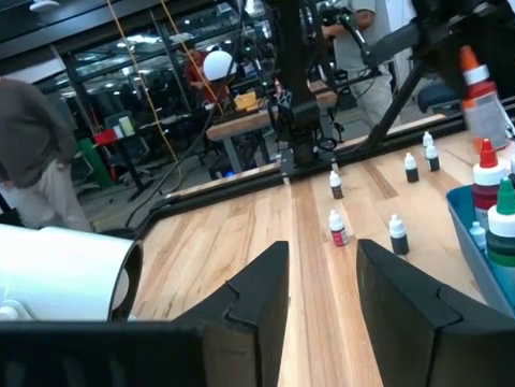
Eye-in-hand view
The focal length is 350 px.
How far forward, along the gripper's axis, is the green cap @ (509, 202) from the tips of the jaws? 0.132 m
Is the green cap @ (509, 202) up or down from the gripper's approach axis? Down
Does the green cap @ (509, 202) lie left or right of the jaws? Right
